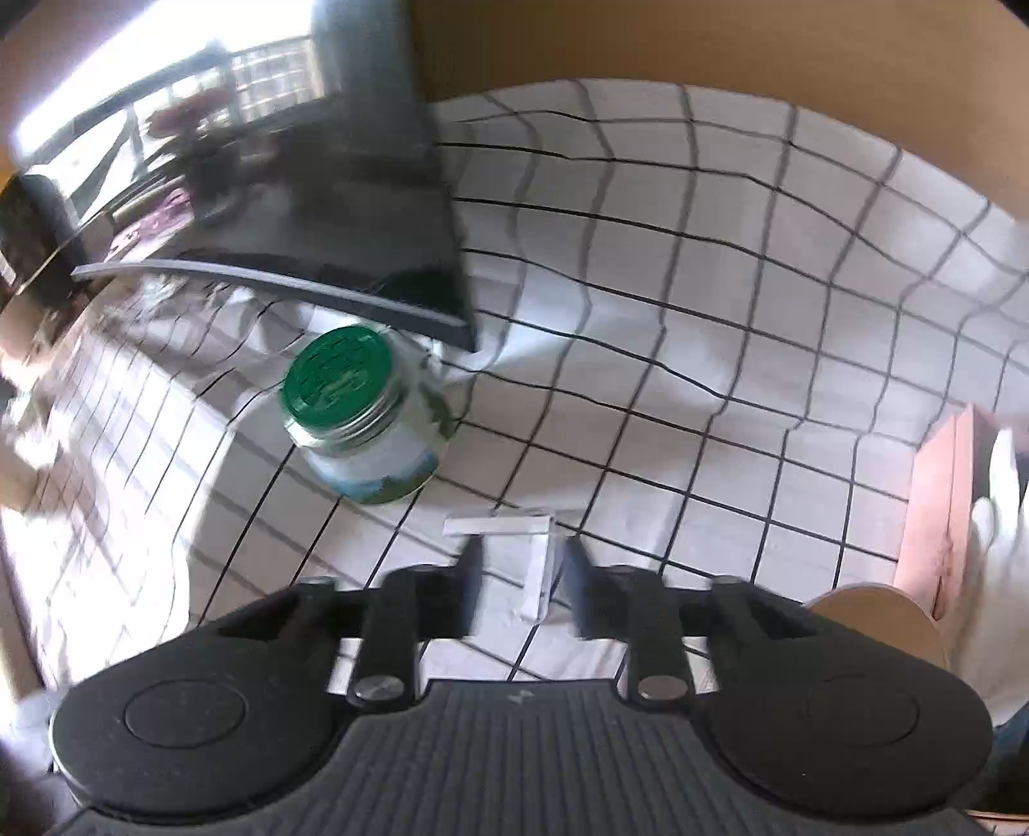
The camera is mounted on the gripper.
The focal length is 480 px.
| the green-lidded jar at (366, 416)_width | 0.073 metres |
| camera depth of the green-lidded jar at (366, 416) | 0.217 metres |
